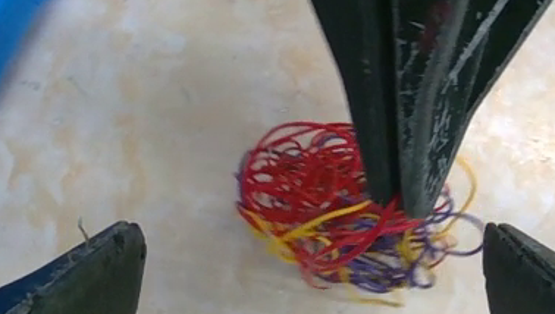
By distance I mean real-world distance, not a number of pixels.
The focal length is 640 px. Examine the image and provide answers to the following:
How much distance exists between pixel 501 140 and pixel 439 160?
0.697 feet

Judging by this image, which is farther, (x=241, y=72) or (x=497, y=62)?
(x=241, y=72)

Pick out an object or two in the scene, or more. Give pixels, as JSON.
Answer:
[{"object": "cables", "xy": [326, 201]}]

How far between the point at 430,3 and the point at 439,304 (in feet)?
0.792

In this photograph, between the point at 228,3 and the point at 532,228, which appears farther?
the point at 228,3

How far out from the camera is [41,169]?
0.332 m

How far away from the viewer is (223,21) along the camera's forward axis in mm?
355

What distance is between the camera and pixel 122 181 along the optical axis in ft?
1.087

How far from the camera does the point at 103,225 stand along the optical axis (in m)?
0.325

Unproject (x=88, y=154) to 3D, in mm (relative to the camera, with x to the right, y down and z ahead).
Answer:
(-97, -1, 334)

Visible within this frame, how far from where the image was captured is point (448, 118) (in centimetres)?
14.3

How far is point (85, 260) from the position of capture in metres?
0.118

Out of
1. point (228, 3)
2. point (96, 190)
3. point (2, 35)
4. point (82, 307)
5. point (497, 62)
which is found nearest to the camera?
point (82, 307)

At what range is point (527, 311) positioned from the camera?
0.114m

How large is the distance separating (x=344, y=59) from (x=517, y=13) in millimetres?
47

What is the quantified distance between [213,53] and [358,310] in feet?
0.516

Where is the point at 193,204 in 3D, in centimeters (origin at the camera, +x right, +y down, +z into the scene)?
(-4.3, 2.5, 32.9)

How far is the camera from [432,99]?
0.127m
